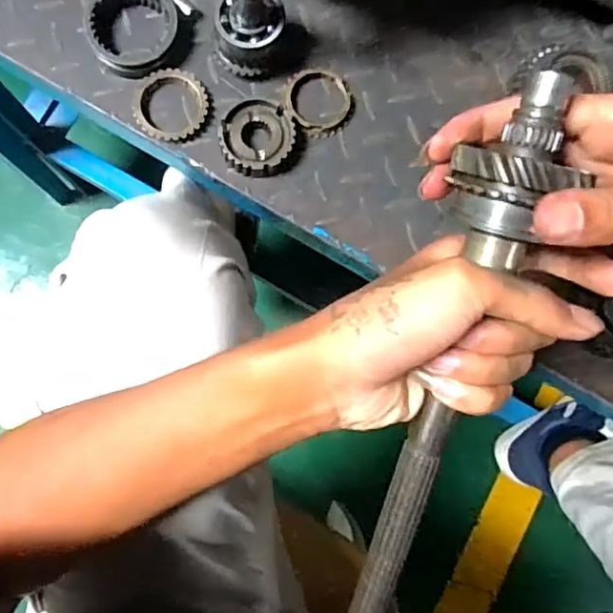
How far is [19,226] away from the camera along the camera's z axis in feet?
3.65

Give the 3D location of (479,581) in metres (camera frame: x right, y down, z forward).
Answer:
(0.297, 0.485, 1.090)

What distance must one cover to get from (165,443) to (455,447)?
920mm

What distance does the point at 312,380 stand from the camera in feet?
0.84

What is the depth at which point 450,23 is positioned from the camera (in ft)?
1.53

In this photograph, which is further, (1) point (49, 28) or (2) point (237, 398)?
(1) point (49, 28)

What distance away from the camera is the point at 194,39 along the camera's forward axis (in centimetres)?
43.5

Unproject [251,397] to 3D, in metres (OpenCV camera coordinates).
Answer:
(-0.027, 0.041, 0.263)

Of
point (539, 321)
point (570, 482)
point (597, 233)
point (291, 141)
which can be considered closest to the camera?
point (597, 233)

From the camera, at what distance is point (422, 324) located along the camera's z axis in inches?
9.41

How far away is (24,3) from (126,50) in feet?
0.29

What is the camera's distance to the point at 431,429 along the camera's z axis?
292 mm

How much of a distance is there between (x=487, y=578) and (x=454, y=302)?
1.01 m

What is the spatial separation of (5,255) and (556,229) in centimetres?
107.4

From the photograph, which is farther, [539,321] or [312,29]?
[312,29]

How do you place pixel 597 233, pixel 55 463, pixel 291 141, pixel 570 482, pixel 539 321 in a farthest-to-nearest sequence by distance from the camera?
pixel 570 482 → pixel 291 141 → pixel 55 463 → pixel 539 321 → pixel 597 233

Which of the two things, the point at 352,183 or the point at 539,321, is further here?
the point at 352,183

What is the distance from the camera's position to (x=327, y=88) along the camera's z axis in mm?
448

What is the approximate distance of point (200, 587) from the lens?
44.2cm

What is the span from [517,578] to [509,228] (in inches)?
39.95

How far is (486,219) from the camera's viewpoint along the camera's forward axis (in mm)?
256

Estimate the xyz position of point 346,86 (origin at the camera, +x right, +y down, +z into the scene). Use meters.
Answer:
(0.029, -0.173, 0.446)

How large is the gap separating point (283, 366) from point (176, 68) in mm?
284
